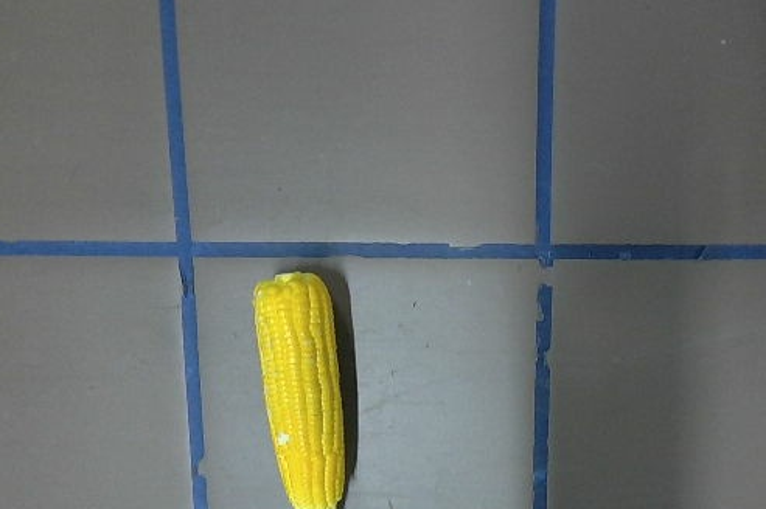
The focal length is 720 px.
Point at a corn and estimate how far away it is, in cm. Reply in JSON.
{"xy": [294, 315], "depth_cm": 44.6}
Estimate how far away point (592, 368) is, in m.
0.49
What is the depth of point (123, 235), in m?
0.48
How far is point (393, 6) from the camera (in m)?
0.45
